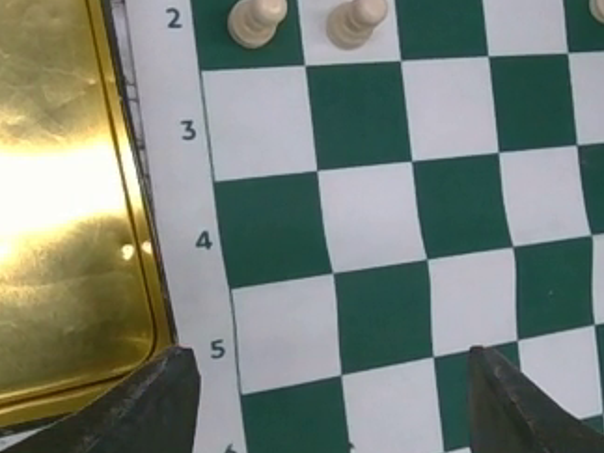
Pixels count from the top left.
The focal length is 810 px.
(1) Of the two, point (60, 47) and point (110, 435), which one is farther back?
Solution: point (60, 47)
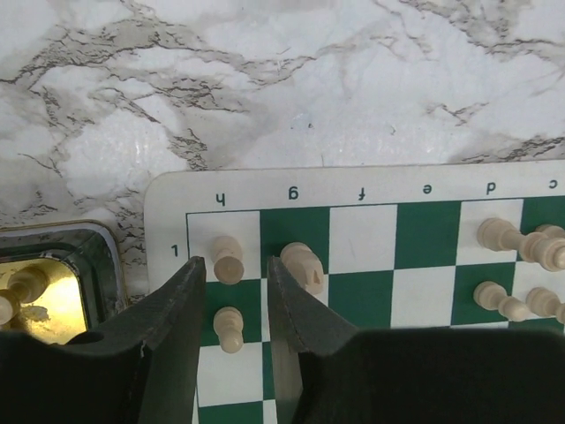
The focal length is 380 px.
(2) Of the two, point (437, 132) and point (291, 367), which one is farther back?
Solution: point (437, 132)
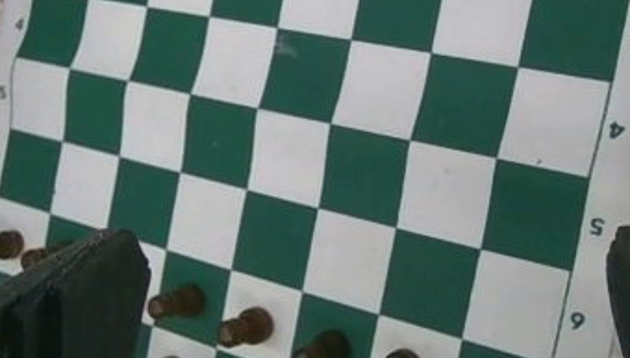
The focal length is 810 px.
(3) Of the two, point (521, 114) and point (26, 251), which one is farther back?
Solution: point (26, 251)
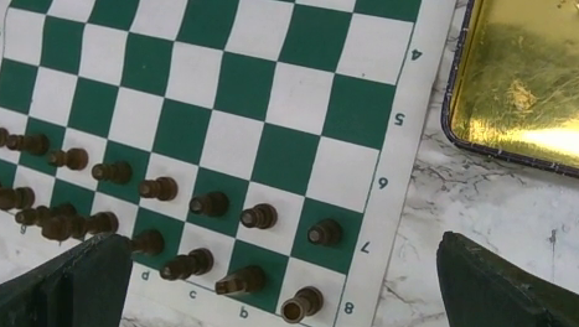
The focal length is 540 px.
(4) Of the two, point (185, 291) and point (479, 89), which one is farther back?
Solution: point (185, 291)
